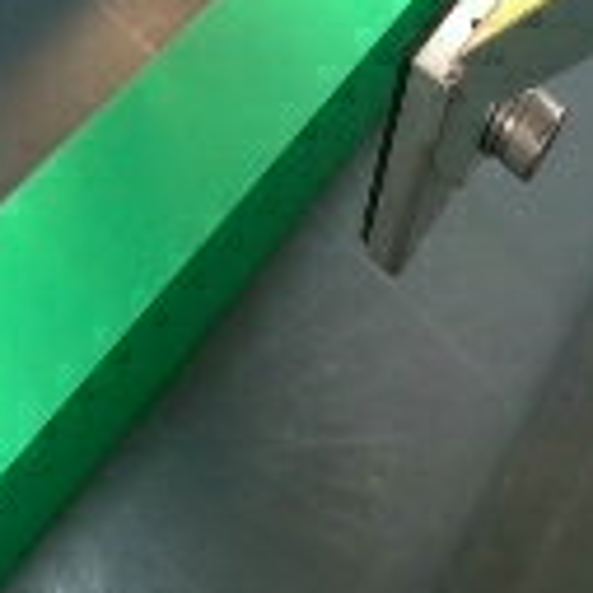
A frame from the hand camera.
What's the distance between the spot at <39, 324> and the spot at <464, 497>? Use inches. ~4.2 in.
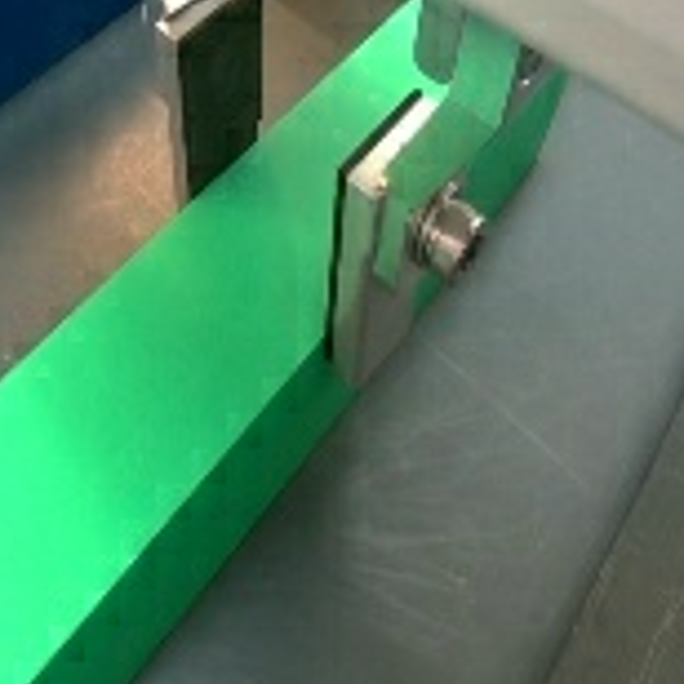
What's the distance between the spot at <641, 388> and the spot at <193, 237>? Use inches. ~4.7 in.
